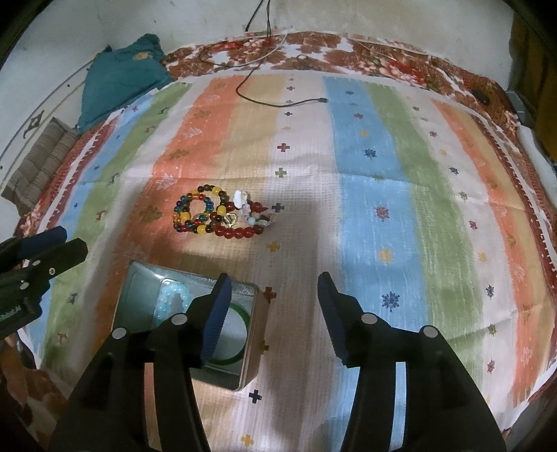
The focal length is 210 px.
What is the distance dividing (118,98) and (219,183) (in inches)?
25.06

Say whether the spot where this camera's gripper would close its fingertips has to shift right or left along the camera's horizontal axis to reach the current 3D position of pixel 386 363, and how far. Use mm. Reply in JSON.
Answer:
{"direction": "right", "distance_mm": 32}

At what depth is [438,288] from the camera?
205 millimetres

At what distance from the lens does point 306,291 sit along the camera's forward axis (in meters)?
0.22

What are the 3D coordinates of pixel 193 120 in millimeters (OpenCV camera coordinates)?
(-181, -231, 395)

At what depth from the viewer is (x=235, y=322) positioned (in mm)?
207

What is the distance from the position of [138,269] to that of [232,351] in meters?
0.13

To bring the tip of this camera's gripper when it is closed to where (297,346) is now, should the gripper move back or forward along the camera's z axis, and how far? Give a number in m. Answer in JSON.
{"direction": "forward", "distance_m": 0.063}

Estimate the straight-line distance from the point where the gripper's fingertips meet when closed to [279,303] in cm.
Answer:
9.9

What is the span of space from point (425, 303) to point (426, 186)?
185 mm

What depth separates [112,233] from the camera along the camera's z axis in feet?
0.89

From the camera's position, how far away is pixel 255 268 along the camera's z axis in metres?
0.24

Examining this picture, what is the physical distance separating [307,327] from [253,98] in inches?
17.91

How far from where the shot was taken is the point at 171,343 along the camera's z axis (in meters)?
0.06

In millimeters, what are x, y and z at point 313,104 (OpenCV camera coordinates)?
(75, -258, 392)

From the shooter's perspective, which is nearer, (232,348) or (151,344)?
(151,344)

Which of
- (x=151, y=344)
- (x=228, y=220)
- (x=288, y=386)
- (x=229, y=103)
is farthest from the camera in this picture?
(x=229, y=103)

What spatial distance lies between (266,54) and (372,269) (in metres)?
0.74

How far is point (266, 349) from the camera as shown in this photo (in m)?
0.19

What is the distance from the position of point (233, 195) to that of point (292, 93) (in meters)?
0.31

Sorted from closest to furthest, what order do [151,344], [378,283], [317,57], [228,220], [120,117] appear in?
[151,344]
[378,283]
[228,220]
[120,117]
[317,57]

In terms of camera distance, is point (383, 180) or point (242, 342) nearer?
point (242, 342)

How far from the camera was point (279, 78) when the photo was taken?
466 millimetres

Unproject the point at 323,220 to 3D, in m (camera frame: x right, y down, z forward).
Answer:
(0.057, -0.009, 0.261)

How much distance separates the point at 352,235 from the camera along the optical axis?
0.25 meters

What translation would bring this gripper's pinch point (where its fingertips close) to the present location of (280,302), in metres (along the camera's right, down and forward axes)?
(0.001, 0.043, 0.089)

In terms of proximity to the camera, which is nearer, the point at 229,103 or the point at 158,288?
the point at 158,288
